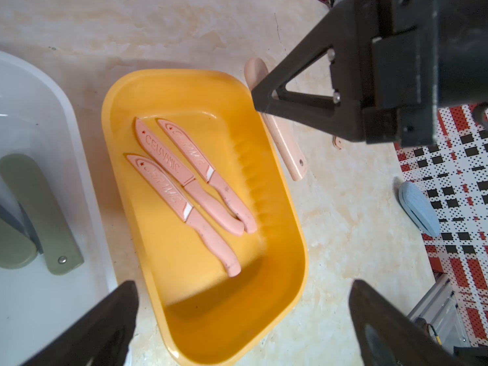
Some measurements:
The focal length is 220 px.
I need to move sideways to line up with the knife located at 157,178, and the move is 3.6 inches left.
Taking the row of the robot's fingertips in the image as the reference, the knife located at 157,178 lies above it.
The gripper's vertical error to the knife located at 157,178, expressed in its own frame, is 1.2 inches down.
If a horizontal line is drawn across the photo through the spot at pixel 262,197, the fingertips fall below it.
